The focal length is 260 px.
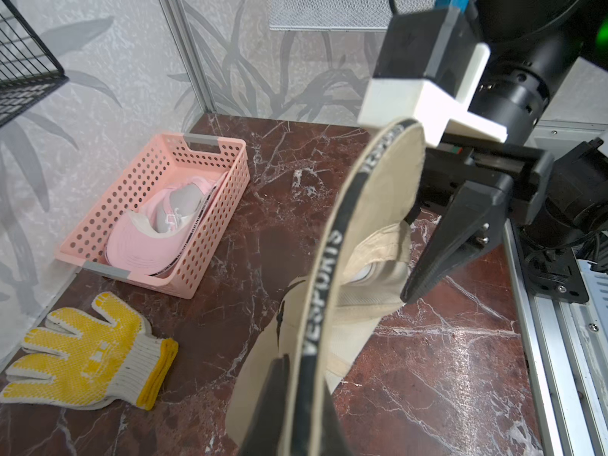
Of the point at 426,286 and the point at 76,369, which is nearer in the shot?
the point at 426,286

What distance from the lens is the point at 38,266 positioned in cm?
41.8

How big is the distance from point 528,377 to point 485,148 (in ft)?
1.085

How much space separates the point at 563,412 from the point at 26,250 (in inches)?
30.39

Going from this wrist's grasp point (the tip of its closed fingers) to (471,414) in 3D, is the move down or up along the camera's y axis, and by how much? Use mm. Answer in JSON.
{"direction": "down", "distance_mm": 155}

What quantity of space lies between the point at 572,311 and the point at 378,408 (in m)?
0.296

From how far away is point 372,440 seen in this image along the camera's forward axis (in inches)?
11.85

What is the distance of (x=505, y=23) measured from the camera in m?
0.152

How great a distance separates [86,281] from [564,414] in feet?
2.297

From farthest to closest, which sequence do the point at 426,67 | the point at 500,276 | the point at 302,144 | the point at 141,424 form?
the point at 302,144, the point at 500,276, the point at 141,424, the point at 426,67

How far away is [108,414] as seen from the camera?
326 mm

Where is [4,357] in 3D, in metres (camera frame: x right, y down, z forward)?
(-0.475, 0.192, 0.388)

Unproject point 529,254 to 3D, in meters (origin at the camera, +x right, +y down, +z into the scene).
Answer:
(0.340, 0.038, 0.400)

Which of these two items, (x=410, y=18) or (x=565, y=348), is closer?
(x=410, y=18)

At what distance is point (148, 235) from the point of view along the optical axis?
427 mm

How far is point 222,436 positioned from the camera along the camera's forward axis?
0.308 m

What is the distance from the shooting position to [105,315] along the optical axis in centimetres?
38.7

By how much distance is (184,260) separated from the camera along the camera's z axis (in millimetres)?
367

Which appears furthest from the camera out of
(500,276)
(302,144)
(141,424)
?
(302,144)

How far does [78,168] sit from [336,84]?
579 mm

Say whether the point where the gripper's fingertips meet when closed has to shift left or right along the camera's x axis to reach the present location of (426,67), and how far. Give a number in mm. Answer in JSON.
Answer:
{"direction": "right", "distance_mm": 52}

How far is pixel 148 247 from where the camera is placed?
0.408 metres

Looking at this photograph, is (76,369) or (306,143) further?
(306,143)

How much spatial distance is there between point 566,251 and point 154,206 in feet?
2.330

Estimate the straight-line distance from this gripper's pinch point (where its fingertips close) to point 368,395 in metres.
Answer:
0.285

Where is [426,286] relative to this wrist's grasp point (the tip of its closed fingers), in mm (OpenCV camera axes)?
(83, -14, 76)

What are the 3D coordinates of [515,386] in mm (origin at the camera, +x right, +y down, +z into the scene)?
(257, 181, 323)
